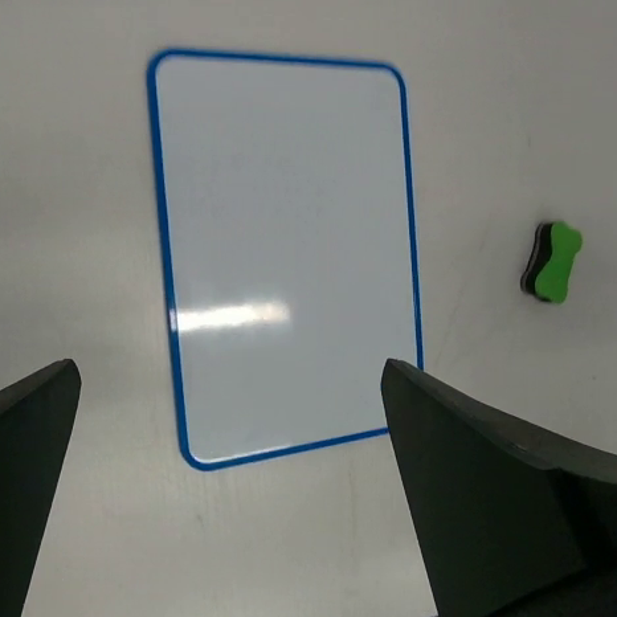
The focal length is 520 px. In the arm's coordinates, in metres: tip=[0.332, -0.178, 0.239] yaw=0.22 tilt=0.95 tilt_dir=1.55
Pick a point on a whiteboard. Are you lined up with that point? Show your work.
Whiteboard: pixel (282, 167)
Where the gripper would land, going straight down: (132, 343)
Offset right in the picture: about 0.115 m
Offset up in the picture: about 0.134 m
Picture right, in the arm's axes = (cos(yaw), sin(yaw)) = (cos(0.22), sin(0.22)) = (0.976, 0.218)
Picture up, in the arm's axes = (-sin(yaw), cos(yaw)) = (-0.218, 0.976)
Move = offset right * picture right + offset up * picture up = 0.115 * (0.976, 0.218) + 0.134 * (-0.218, 0.976) = (0.083, 0.156) m
New position = tip + move = (0.332, -0.178) + (0.083, 0.156) = (0.415, -0.022) m
Length of the move = sqrt(0.083^2 + 0.156^2) = 0.177 m
Lined up (within 0.02 m)? 0.177 >= 0.02, so no
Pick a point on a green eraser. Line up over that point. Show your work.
Green eraser: pixel (544, 280)
Where the gripper would land, going straight down: (132, 343)
Offset right in the picture: about 0.371 m
Offset up in the picture: about 0.051 m
Picture right, in the arm's axes = (cos(yaw), sin(yaw)) = (cos(0.22), sin(0.22)) = (0.976, 0.218)
Picture up, in the arm's axes = (-sin(yaw), cos(yaw)) = (-0.218, 0.976)
Move = offset right * picture right + offset up * picture up = 0.371 * (0.976, 0.218) + 0.051 * (-0.218, 0.976) = (0.351, 0.131) m
New position = tip + move = (0.332, -0.178) + (0.351, 0.131) = (0.683, -0.047) m
Length of the move = sqrt(0.351^2 + 0.131^2) = 0.375 m
Lined up before moving (within 0.02 m)? 0.375 >= 0.02, so no
